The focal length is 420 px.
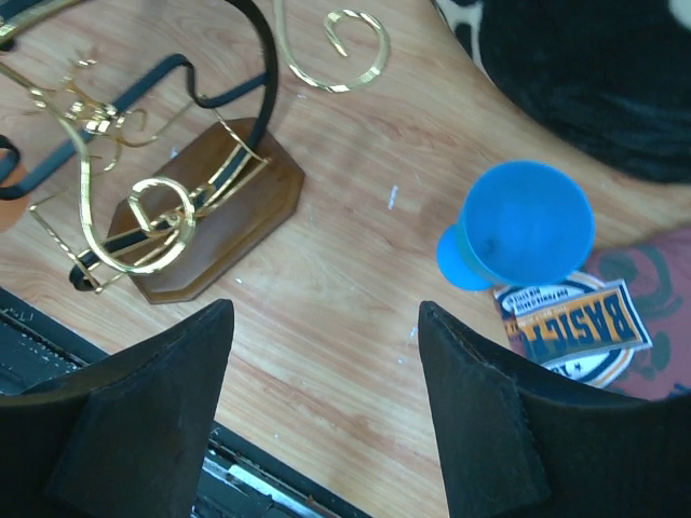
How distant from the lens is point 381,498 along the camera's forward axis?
16.14 inches

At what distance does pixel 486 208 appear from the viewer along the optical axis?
34.7cm

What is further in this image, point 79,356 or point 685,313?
point 79,356

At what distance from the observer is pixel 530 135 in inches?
17.65

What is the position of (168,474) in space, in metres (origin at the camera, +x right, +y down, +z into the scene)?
(-0.039, 0.049, 0.093)

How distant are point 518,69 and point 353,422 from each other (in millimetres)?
360

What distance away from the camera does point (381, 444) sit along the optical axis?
0.42 m

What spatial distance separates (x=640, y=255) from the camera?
0.39 metres

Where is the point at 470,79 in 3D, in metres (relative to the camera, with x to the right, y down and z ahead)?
(0.142, -0.196, 0.463)

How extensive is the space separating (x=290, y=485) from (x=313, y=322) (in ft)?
0.56

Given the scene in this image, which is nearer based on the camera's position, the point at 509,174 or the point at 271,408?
the point at 509,174

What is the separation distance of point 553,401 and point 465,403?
0.116 ft

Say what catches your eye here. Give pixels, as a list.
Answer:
- blue glass [527,227]

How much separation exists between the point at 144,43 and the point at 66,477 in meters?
0.56

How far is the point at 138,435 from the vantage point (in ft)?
0.26

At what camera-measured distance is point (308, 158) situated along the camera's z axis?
1.527 feet

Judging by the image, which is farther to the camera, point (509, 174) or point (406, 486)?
point (406, 486)

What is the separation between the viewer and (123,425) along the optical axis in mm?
74
